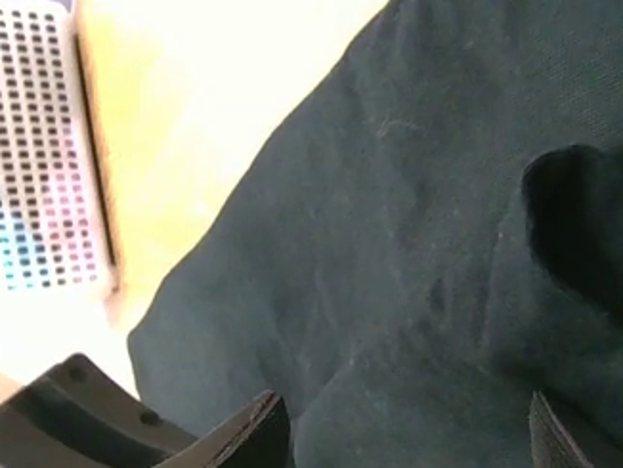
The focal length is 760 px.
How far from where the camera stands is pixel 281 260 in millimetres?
265

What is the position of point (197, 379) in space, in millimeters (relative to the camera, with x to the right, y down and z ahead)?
(-60, 78, 413)

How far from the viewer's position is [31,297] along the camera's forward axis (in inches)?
27.32

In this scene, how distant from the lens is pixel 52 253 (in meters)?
0.702

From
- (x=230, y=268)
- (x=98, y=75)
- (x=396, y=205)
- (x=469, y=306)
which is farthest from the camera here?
(x=98, y=75)

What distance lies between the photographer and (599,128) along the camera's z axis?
0.382 ft

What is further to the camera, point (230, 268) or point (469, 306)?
point (230, 268)

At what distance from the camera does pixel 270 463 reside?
0.137m

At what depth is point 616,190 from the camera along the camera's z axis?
4.43 inches

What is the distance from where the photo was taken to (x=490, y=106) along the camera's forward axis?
0.143 meters

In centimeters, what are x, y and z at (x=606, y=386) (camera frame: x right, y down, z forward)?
(4.8, 2.5, 11.7)

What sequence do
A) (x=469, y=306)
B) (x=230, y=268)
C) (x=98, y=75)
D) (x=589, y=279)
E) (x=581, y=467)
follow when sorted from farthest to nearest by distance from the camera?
(x=98, y=75) > (x=230, y=268) > (x=469, y=306) > (x=589, y=279) > (x=581, y=467)

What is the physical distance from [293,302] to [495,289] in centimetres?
13.3

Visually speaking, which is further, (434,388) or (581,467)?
(434,388)

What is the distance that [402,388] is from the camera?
0.172 metres

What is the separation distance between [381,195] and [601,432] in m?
0.087

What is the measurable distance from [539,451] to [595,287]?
0.034 m

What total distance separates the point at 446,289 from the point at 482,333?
0.017 meters

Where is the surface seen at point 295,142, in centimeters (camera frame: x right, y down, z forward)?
(-0.4, -2.7, 23.5)

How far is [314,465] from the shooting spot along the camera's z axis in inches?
9.00

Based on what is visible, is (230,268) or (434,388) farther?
(230,268)

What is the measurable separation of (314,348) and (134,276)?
0.404 meters

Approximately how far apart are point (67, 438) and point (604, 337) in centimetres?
21.5
